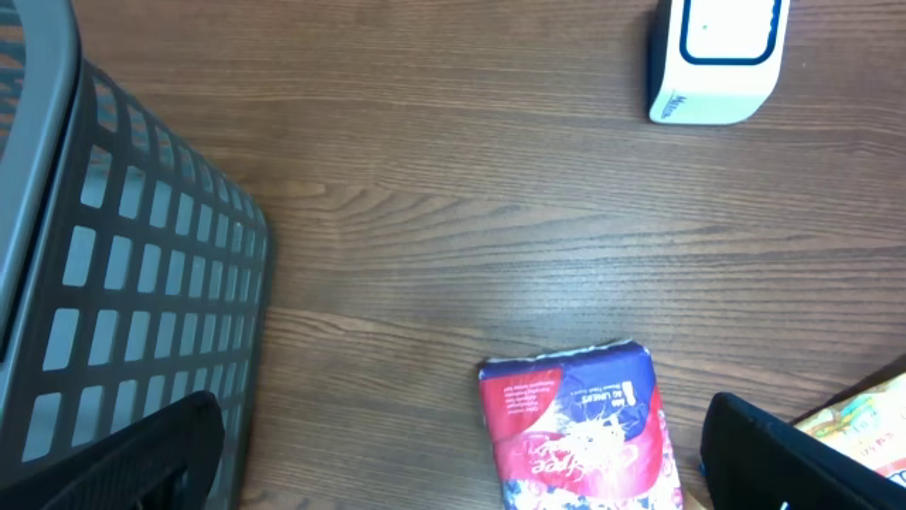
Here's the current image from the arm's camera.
* **the packet at (574, 412) fingertip range:** 276 millimeters.
